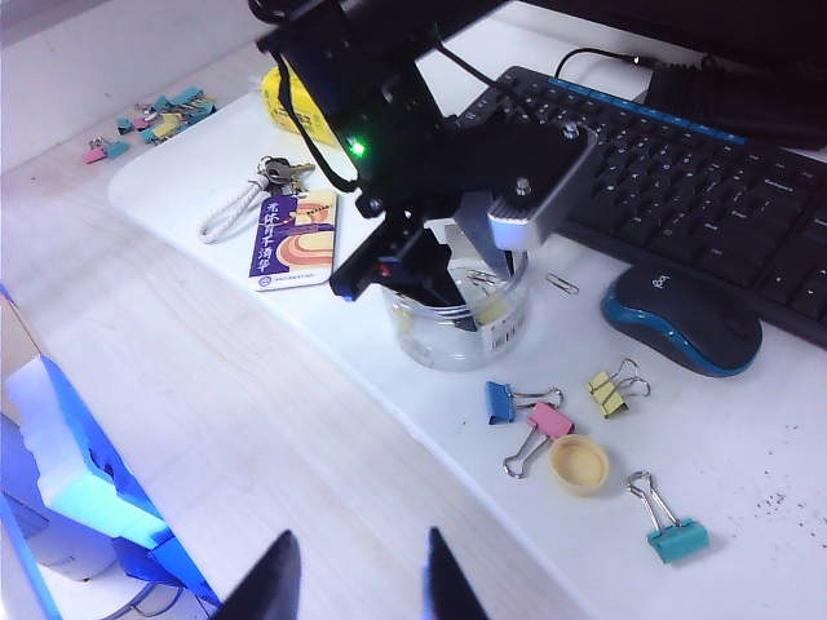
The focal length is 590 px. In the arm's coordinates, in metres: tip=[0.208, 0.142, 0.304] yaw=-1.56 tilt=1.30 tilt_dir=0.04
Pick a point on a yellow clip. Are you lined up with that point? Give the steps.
Yellow clip: pixel (604, 386)
Spot straight below the gripper: below the picture
Gap right in the picture ≈ 0.096 m
Gap up in the picture ≈ 0.178 m
Picture right, in the arm's axes = (cos(yaw), sin(yaw)) = (cos(-1.56), sin(-1.56)) = (0.011, -1.000)
Picture up, in the arm's axes = (-sin(yaw), cos(yaw)) = (1.000, 0.011)
Move = gap right × picture right + gap up × picture up = 0.096 × (0.011, -1.000) + 0.178 × (1.000, 0.011) = (0.179, -0.094) m
New position = tip + move = (0.208, 0.142) + (0.179, -0.094) = (0.387, 0.048) m
Length of the move = √(0.179² + (-0.094)²) = 0.202 m
Lined up (within 0.02 m)? 0.202 ≥ 0.02, so no
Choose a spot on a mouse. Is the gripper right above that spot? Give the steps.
Mouse: pixel (693, 322)
Spot straight below the gripper: below the picture
Gap right in the picture ≈ 0.150 m
Gap up in the picture ≈ 0.205 m
Picture right, in the arm's axes = (cos(yaw), sin(yaw)) = (cos(-1.56), sin(-1.56)) = (0.011, -1.000)
Picture up, in the arm's axes = (-sin(yaw), cos(yaw)) = (1.000, 0.011)
Move = gap right × picture right + gap up × picture up = 0.150 × (0.011, -1.000) + 0.205 × (1.000, 0.011) = (0.207, -0.148) m
New position = tip + move = (0.208, 0.142) + (0.207, -0.148) = (0.415, -0.006) m
Length of the move = √(0.207² + (-0.148)²) = 0.254 m
Lined up (within 0.02 m)? 0.254 ≥ 0.02, so no
